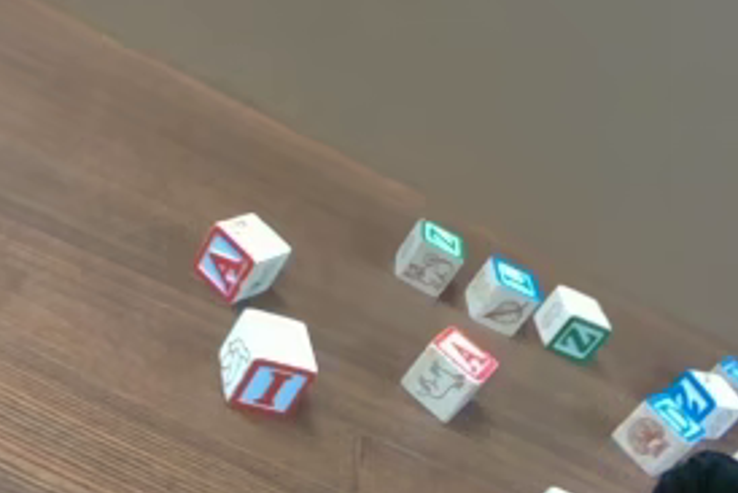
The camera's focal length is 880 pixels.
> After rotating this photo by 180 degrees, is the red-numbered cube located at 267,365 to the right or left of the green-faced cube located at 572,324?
right
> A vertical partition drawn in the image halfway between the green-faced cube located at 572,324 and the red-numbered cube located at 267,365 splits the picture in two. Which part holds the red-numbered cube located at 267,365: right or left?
left
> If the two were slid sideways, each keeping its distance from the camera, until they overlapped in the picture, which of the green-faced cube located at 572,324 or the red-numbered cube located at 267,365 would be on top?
the red-numbered cube
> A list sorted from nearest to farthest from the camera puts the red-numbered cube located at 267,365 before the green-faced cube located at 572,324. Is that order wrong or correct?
correct
